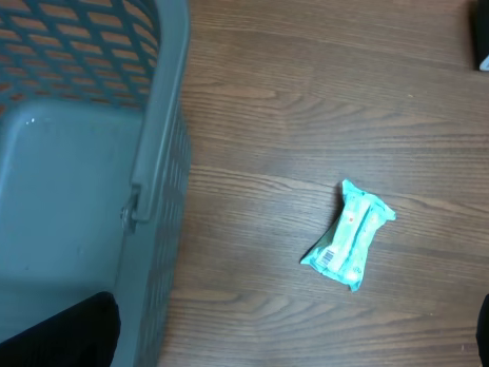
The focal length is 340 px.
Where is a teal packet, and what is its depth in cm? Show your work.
Location: (337, 254)
Edge pixels: (328, 277), (372, 194)
Apparent size = √((372 - 328)² + (277 - 194)²) = 94 px
True size ≈ 12.3 cm
Depth = focal length · true size / apparent size = 340 · 12.3 / 94 = 44.5 cm
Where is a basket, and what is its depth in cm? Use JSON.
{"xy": [73, 140], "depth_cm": 45.0}
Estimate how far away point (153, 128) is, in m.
0.194
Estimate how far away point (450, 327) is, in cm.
47.3
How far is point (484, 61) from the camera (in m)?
0.507
